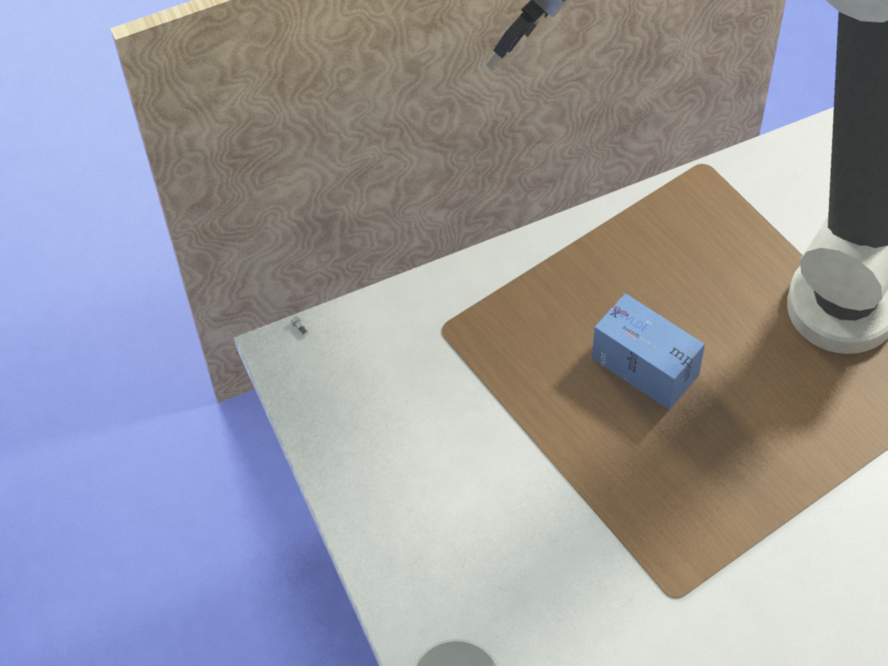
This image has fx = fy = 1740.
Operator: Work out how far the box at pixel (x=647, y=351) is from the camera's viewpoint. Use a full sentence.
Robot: Relative to the camera, the box at pixel (x=647, y=351) sits at a depth of 2.10 m.
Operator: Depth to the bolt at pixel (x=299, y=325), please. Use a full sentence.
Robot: The range from the camera to the bolt at pixel (x=299, y=325) is 2.21 m.
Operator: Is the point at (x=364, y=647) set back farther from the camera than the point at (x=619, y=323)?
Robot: Yes
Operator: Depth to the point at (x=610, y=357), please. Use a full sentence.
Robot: Looking through the camera, the point at (x=610, y=357) is about 2.15 m away.
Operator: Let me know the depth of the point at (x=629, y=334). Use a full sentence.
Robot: Relative to the camera, the point at (x=629, y=334) sits at a depth of 2.11 m.
